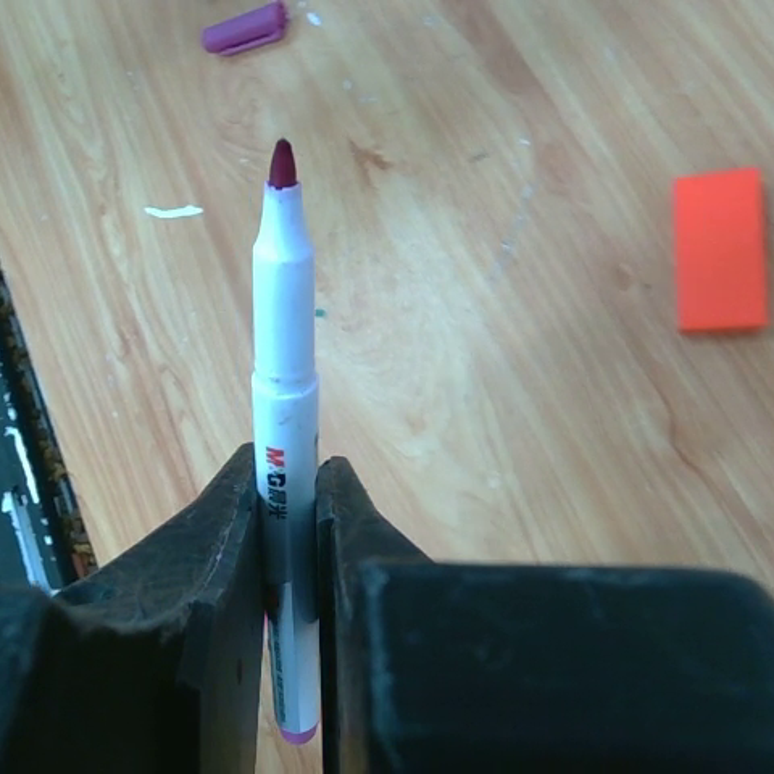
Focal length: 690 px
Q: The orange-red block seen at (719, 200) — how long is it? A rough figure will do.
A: 50 mm.
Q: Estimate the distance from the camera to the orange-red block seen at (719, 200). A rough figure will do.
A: 216 mm.
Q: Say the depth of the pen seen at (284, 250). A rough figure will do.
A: 98 mm.
